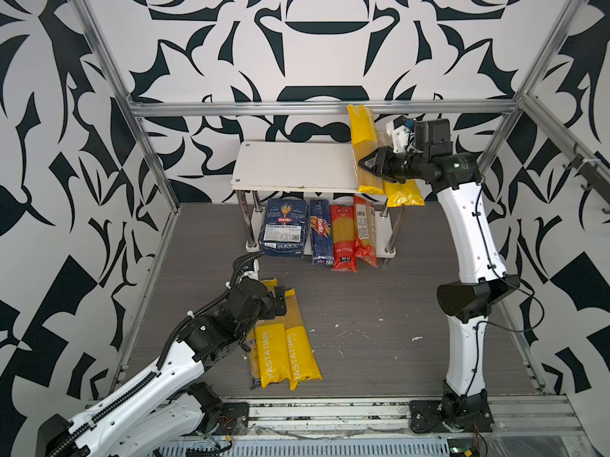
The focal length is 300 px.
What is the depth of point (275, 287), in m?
0.698
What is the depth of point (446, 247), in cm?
110.9
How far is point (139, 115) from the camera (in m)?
0.969
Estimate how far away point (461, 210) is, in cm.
54.6
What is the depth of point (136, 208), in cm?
101.8
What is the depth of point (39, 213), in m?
0.644
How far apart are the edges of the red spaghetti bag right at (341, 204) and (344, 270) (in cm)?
26.7
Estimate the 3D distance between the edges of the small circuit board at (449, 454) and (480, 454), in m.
0.071
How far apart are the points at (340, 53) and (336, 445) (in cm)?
101.4
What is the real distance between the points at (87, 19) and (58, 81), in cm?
19.7
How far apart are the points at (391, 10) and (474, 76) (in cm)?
32.6
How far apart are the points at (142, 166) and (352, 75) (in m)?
0.762
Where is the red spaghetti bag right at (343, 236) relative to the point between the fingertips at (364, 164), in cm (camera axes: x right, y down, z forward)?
-2.4, 18.6, 23.0
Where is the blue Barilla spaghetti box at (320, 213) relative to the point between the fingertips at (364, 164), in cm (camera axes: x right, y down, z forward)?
-10.0, 10.6, 27.9
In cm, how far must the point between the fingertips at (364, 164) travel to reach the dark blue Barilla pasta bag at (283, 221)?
33.7
